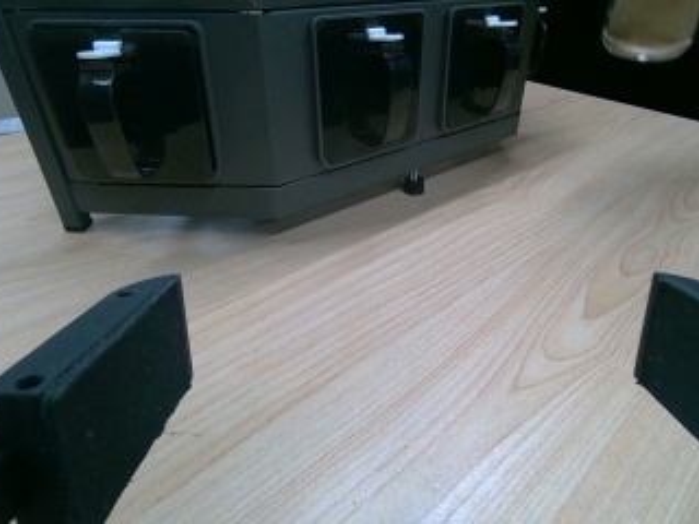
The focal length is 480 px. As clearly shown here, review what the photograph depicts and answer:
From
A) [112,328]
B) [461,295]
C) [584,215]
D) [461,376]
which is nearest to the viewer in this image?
[112,328]

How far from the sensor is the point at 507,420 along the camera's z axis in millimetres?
192

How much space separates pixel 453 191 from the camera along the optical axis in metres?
0.378

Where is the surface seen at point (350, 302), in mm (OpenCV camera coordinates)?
(1, 22, 254)

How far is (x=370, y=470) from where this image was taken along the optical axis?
172 millimetres

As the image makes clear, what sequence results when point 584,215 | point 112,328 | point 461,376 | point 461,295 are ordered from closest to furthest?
point 112,328 → point 461,376 → point 461,295 → point 584,215

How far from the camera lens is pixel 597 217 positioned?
0.348m

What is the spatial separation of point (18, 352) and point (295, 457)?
0.458 ft

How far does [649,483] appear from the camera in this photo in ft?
0.555

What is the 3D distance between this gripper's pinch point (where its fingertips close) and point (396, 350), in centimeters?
11.6

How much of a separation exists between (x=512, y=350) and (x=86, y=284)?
22.6 cm

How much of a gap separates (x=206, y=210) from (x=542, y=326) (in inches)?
7.91

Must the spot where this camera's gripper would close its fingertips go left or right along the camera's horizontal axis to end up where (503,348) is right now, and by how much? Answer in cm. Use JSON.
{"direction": "right", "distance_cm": 6.2}

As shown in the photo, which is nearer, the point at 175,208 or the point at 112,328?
the point at 112,328

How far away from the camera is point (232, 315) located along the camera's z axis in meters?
0.242

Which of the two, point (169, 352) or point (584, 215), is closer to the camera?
point (169, 352)

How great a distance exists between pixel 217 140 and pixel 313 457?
0.173 m

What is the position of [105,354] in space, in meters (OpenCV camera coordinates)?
(-0.036, 0.014, 0.070)

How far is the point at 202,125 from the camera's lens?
0.826ft

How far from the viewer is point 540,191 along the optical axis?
0.386 metres

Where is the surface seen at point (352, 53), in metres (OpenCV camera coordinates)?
(0.002, -0.117, 0.266)

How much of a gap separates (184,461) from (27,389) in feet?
0.413

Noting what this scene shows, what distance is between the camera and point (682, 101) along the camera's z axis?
774 mm

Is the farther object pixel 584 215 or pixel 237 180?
pixel 584 215

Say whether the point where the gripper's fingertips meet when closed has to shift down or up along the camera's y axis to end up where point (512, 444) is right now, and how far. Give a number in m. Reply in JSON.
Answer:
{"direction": "down", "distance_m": 0.063}

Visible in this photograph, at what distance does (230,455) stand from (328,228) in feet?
0.580

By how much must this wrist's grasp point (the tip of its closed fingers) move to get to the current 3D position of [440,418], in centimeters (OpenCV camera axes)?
(2.5, 5.6, 7.9)
